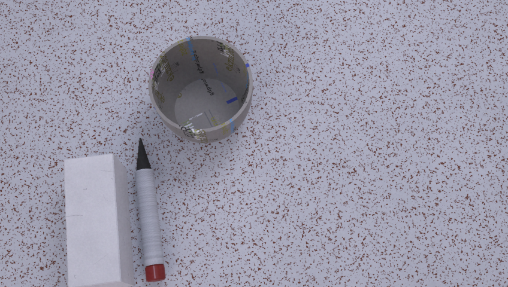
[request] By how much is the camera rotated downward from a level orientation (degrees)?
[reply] 73°
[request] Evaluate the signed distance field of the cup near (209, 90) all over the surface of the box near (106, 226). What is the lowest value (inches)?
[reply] 1.6 inches
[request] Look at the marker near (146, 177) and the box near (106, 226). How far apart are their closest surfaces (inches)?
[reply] 0.3 inches
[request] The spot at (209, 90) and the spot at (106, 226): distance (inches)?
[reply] 5.5 inches
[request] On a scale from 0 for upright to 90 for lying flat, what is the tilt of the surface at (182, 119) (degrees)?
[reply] 90°
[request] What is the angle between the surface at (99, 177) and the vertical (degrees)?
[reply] 90°
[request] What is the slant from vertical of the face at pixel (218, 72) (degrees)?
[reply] 20°
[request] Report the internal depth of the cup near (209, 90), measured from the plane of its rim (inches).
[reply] 2.1 inches
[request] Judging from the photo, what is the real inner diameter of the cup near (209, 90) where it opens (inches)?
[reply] 2.8 inches
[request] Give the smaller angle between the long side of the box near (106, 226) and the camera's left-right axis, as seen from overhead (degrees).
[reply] 83°
